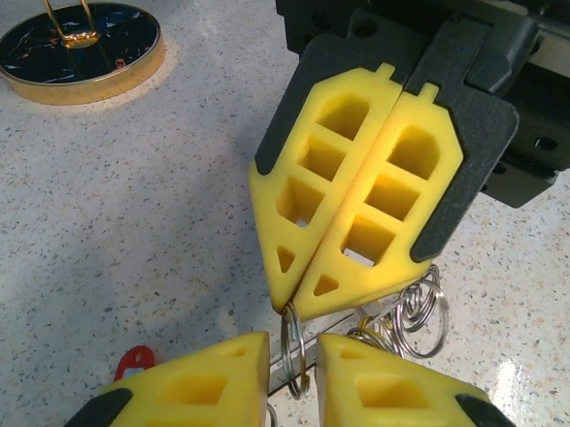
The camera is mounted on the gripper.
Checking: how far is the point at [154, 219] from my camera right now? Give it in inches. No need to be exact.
Approximately 11 in
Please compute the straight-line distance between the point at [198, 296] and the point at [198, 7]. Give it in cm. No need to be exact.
Approximately 37 cm
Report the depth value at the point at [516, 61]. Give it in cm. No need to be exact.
Approximately 8 cm
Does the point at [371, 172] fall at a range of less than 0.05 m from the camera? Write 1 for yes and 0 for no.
0
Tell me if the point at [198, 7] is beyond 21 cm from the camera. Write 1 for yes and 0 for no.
1
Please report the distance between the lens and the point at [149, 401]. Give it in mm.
Approximately 62 mm
